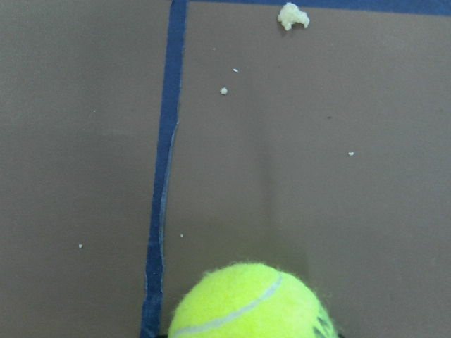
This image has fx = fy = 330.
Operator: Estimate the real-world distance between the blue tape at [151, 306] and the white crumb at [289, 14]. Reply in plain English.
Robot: Measured point to point, the blue tape at [151, 306] and the white crumb at [289, 14] are 6.9 inches apart.
